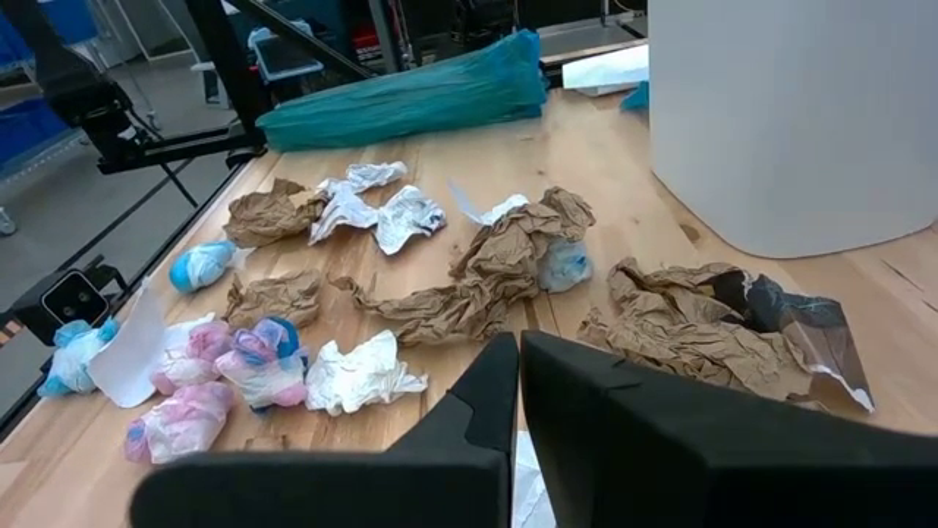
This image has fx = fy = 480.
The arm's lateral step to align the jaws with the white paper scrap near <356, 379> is 8 centimeters to the left.
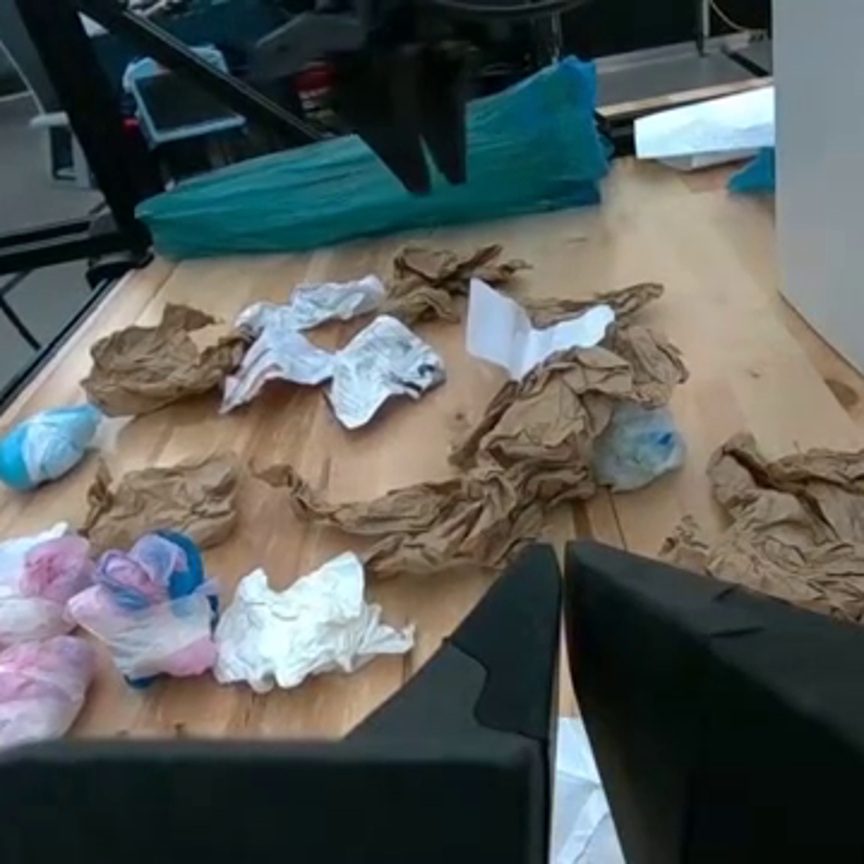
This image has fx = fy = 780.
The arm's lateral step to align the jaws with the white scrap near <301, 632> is 8 centimeters to the left.
